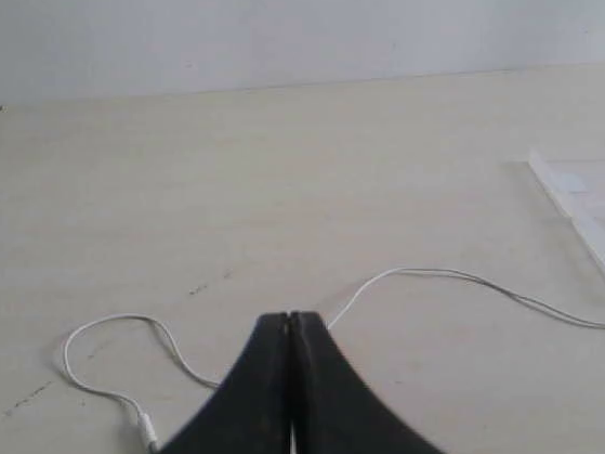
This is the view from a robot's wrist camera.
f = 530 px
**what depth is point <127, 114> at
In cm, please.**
approximately 62.0 centimeters

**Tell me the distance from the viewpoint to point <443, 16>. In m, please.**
approximately 0.651 meters

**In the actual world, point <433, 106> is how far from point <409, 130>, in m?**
approximately 0.069 meters

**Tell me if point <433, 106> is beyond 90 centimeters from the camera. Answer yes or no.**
no

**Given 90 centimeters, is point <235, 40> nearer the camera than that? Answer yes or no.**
yes

